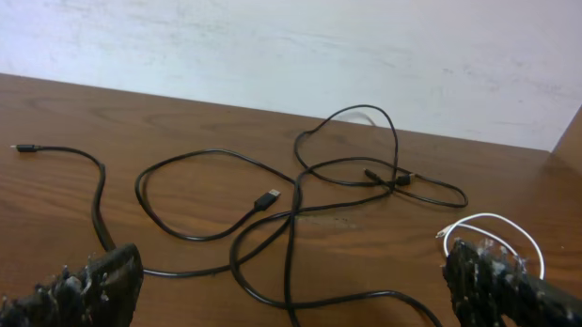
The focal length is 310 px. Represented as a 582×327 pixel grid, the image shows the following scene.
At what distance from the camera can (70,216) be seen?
31.1 centimetres

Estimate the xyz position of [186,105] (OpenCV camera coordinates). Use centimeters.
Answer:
(-20.0, -11.1, 58.0)

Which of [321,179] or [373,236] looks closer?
[373,236]

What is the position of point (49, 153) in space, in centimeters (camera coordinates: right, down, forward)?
(-31.9, -1.3, 39.6)

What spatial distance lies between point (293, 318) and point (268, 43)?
457 millimetres

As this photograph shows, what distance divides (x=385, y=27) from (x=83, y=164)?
1.679 ft

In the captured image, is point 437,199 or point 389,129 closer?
point 437,199

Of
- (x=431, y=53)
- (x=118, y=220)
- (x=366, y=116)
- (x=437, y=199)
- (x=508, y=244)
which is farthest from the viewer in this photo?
(x=366, y=116)

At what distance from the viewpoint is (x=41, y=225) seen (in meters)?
0.296

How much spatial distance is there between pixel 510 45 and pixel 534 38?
0.127 feet

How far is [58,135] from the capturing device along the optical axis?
1.428ft

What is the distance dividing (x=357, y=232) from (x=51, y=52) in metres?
0.653

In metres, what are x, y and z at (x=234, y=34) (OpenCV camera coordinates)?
(-0.101, -0.231, 0.542)

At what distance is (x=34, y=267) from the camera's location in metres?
0.258

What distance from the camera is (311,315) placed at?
257 millimetres

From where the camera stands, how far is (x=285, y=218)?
35.3 cm

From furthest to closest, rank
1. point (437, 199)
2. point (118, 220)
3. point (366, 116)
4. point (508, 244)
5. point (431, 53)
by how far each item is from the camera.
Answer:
1. point (366, 116)
2. point (431, 53)
3. point (437, 199)
4. point (508, 244)
5. point (118, 220)

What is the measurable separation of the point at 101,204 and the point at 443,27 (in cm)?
58.2

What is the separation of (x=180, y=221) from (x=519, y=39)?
0.624 meters

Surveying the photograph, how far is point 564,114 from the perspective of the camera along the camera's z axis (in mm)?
597

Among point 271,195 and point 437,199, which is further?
point 437,199

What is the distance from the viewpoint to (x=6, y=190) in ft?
1.081

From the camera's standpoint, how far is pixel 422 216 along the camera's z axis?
38.9cm
